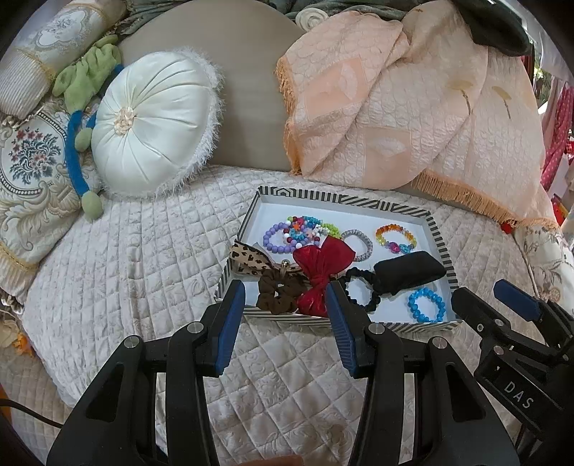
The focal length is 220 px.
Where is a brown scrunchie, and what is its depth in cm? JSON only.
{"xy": [282, 303], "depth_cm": 22.6}
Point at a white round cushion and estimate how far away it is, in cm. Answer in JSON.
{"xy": [156, 122], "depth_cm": 35.1}
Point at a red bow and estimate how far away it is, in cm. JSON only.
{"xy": [321, 262], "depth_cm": 26.9}
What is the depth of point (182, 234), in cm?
35.9
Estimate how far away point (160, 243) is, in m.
0.342
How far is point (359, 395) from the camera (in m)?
0.186
